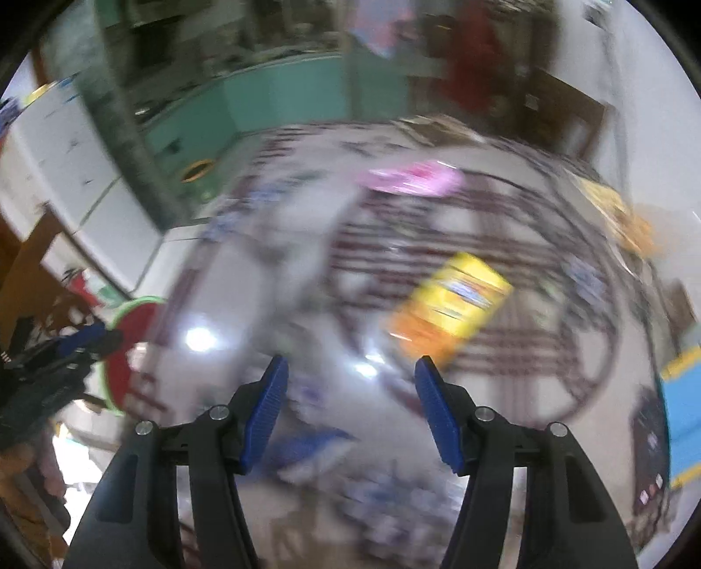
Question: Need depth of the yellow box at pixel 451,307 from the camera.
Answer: 24.3 centimeters.

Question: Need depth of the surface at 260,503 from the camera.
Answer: 18.9 centimeters.

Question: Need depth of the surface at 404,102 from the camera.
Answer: 92.9 centimeters.

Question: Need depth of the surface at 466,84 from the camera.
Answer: 68.1 centimeters.

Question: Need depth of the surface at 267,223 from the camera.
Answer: 38.5 centimeters.

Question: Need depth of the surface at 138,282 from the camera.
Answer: 138.5 centimeters.

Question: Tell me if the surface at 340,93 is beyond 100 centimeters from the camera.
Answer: Yes.

